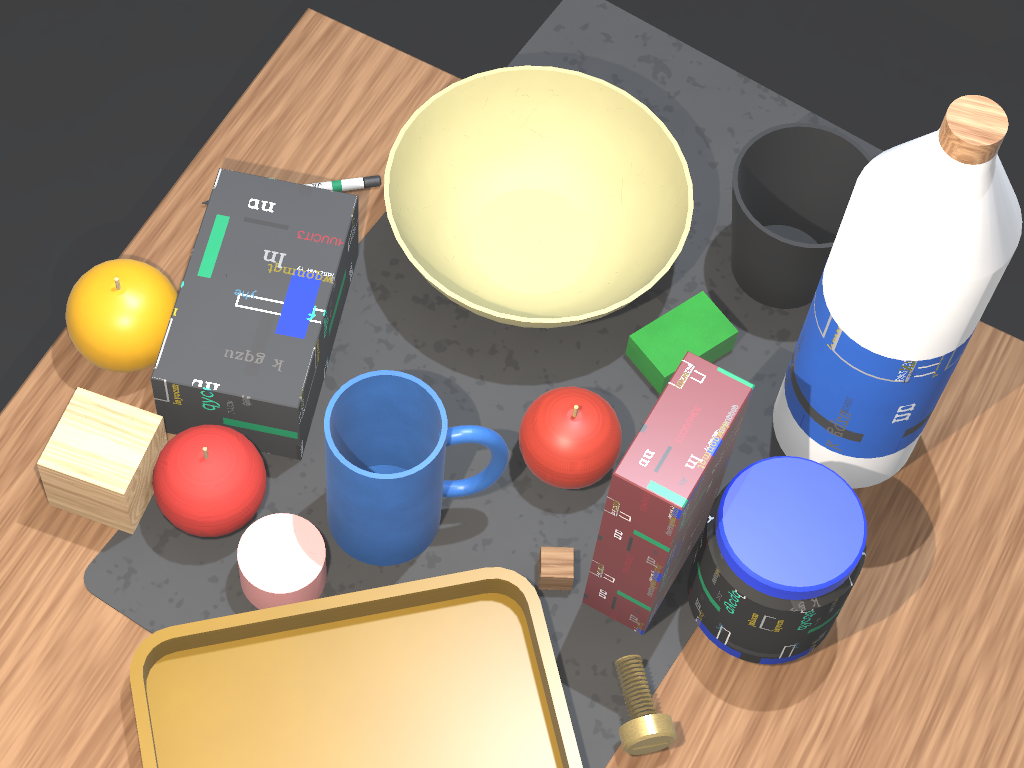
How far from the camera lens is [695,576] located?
45.42 inches

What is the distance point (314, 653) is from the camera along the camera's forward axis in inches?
45.36

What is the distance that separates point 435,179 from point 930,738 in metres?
0.457

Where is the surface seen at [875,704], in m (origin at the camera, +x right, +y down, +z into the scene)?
(0.207, 0.183, 1.163)

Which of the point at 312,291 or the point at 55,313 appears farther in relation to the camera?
the point at 55,313

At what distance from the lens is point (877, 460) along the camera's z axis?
3.930 ft

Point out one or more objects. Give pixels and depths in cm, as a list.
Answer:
- cup (792, 204): 129.7 cm

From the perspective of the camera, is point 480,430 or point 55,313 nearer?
point 480,430

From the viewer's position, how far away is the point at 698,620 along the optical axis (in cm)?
116.8

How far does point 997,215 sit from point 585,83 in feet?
1.166

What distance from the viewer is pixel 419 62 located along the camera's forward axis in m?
1.365

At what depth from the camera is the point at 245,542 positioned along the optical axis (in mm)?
1151

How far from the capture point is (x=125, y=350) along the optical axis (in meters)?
1.193

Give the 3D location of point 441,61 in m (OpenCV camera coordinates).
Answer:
(-0.074, -0.338, 2.139)

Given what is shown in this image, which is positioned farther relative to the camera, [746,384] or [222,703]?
[222,703]

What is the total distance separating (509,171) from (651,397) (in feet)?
0.596

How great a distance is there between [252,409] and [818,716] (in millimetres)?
366

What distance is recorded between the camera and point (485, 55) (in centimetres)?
214.6
